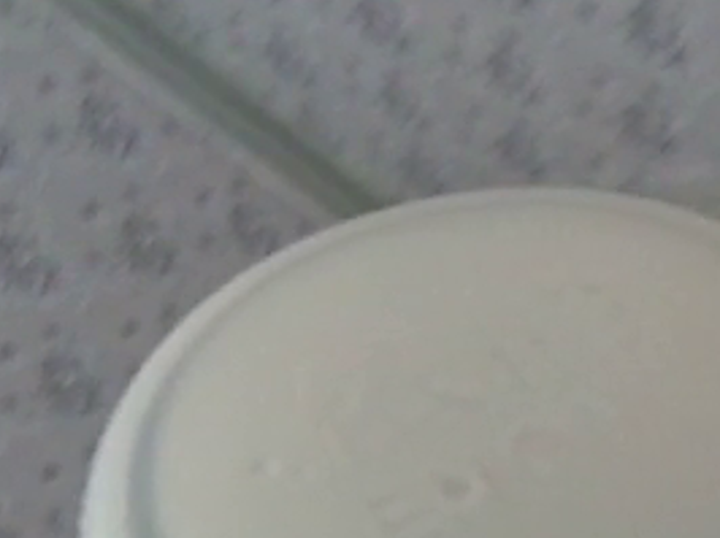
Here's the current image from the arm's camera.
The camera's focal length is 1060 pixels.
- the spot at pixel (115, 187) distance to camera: 80.4 centimetres
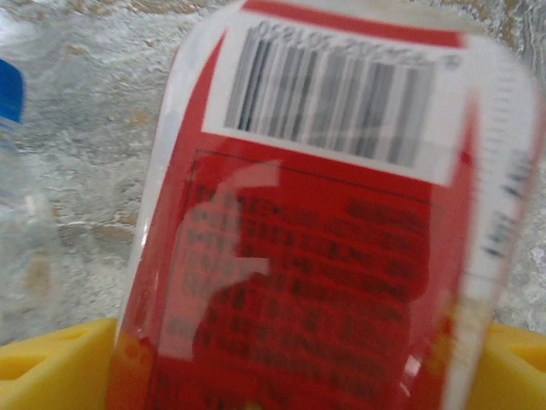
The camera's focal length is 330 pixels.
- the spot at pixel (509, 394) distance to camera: 6.3 centimetres
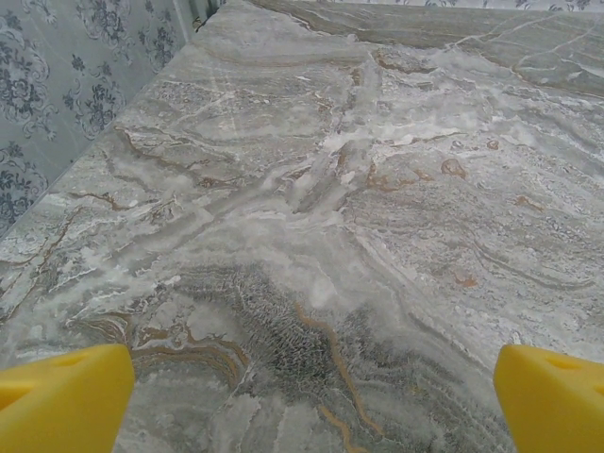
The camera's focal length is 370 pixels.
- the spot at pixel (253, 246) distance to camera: 18.9 centimetres
